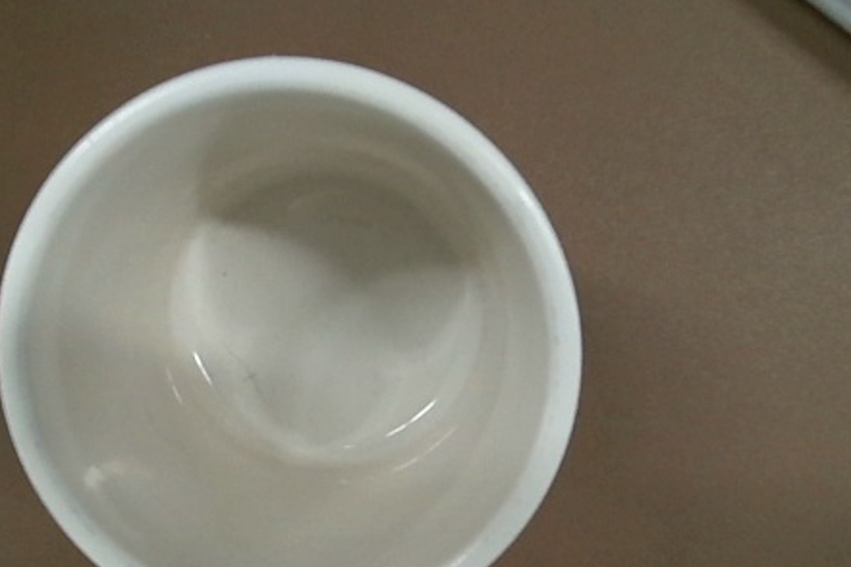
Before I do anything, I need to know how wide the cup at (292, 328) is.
9.6cm
